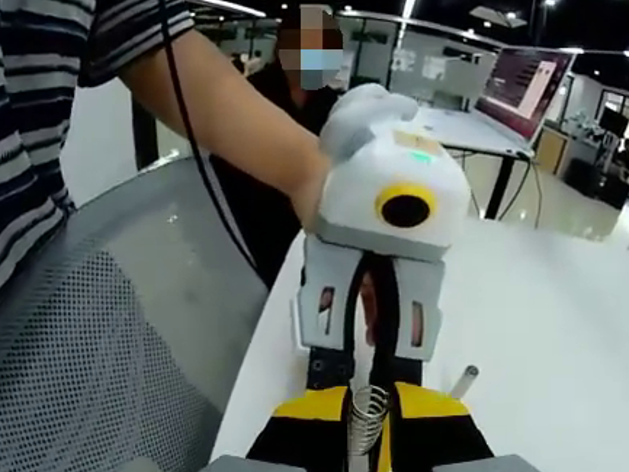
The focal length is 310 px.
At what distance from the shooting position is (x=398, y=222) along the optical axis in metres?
0.145

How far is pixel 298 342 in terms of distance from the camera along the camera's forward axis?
148mm

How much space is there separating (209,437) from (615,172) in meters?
5.410

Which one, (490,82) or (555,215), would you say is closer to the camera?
(490,82)

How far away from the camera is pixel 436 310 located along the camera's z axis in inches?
6.23

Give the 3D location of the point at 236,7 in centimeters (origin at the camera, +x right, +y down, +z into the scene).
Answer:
(-164.8, -427.3, 450.8)

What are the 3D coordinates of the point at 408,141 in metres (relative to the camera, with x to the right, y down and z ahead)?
(0.042, -0.044, 0.132)

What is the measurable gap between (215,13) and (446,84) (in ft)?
14.721

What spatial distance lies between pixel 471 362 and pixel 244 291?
0.252 m

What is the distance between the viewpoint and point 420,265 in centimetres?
17.1

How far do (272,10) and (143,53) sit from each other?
20.289 feet

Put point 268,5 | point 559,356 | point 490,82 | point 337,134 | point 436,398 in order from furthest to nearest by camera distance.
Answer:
point 268,5 → point 490,82 → point 559,356 → point 337,134 → point 436,398

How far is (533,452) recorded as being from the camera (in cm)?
16.8

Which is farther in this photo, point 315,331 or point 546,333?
point 546,333

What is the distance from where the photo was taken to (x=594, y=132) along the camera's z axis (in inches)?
119.66

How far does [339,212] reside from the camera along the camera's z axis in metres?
0.150

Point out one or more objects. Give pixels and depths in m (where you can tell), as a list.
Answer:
- spring (369, 418): 0.109 m
- mesh chair (100, 388)

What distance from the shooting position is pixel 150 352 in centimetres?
21.3
